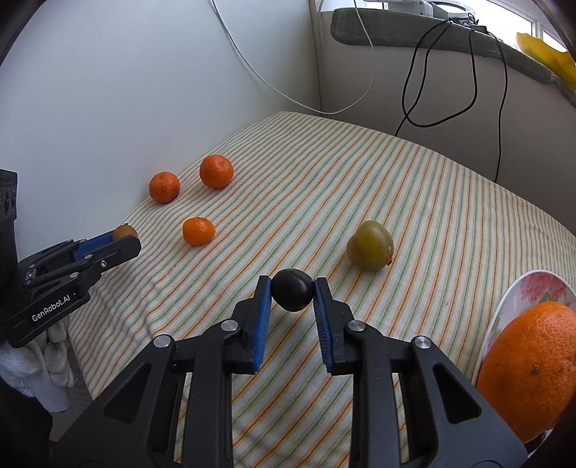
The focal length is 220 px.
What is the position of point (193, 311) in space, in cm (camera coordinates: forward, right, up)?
(14.3, -7.0, -6.1)

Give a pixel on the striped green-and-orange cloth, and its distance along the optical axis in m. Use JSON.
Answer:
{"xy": [396, 187], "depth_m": 0.196}

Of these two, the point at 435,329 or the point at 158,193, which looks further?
the point at 158,193

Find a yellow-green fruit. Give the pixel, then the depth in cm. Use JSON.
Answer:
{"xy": [370, 246], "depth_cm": 13.6}

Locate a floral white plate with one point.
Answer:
[518, 292]

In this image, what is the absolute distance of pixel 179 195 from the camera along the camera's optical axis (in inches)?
9.58

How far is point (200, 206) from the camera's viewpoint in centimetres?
21.8

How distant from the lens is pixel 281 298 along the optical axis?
0.12 metres

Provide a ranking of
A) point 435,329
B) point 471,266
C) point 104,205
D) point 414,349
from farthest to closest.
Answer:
point 104,205 → point 471,266 → point 435,329 → point 414,349

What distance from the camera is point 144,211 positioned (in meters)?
0.23

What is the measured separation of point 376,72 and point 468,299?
0.38m

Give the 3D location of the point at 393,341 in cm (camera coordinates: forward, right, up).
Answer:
(7.0, 4.0, -4.4)

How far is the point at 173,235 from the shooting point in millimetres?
194

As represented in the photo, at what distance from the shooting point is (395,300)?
131 millimetres

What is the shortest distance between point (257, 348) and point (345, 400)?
7.3cm

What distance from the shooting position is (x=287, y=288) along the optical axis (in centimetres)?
11.3

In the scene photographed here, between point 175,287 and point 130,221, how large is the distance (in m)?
0.14

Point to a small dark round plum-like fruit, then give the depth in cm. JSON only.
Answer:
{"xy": [292, 294], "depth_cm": 11.3}

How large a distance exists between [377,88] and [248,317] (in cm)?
41.9

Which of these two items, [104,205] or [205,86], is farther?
[205,86]

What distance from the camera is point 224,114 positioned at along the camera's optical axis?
0.29 metres
